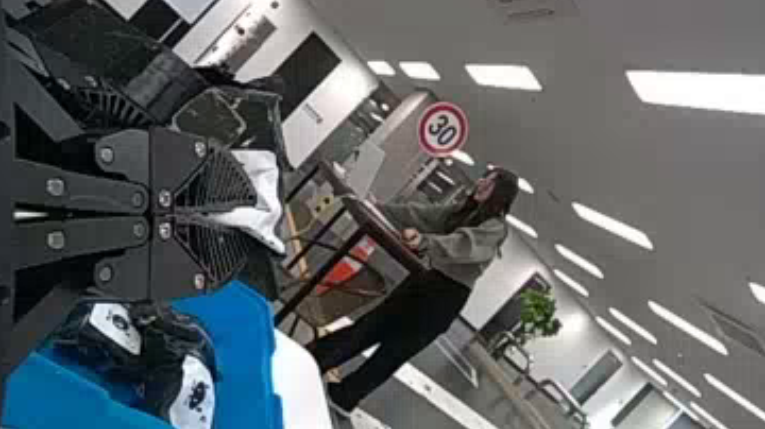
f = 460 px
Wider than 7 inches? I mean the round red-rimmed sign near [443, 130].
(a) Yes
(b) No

(a)

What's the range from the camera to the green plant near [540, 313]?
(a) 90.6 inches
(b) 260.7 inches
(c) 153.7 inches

(b)

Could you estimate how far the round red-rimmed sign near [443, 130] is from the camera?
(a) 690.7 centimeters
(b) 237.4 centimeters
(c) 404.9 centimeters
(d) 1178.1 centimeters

(c)

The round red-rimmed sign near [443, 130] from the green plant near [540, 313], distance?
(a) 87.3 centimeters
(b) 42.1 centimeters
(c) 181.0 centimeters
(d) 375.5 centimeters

(d)

